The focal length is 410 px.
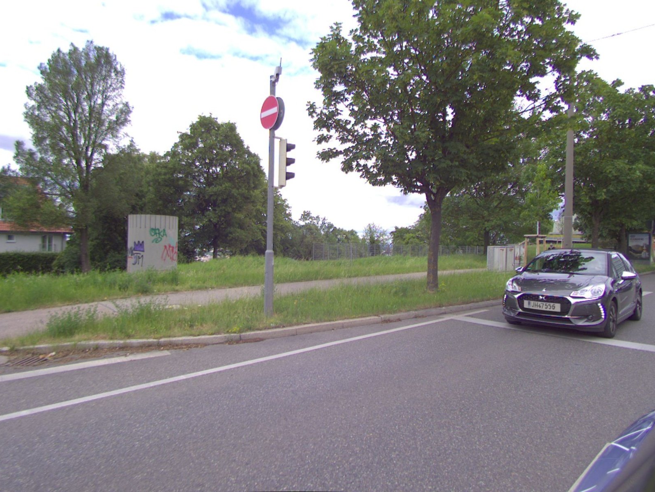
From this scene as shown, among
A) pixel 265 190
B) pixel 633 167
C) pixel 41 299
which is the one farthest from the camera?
pixel 265 190

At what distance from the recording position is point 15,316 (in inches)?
296

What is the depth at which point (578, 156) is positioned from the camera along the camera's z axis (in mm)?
20835

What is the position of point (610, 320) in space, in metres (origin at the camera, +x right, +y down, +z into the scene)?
(4.55, 1.15, 6.93)

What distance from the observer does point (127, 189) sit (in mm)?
36071

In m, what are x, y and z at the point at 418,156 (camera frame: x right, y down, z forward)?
(2.35, -2.24, 10.74)

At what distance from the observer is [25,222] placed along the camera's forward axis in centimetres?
2950

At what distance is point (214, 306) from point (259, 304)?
2.85 feet

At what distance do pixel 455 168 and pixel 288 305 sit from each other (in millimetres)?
5349

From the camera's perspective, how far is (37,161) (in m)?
30.4

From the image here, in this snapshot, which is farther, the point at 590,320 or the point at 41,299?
the point at 41,299

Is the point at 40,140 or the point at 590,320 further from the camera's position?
the point at 40,140

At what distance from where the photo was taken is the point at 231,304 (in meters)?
7.27

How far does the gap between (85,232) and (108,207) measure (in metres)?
3.96

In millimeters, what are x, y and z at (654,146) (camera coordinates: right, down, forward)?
(17855, -5260, 23613)

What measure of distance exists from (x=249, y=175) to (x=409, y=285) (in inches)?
1004

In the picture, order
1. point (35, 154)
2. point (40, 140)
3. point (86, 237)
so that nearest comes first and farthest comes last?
1. point (40, 140)
2. point (35, 154)
3. point (86, 237)

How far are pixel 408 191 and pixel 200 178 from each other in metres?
27.1

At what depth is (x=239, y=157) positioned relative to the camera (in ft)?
116

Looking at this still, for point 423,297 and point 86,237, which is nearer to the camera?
point 423,297

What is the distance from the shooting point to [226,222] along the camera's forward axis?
35.7 metres

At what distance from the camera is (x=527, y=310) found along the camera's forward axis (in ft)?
24.1

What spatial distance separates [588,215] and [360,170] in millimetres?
19411
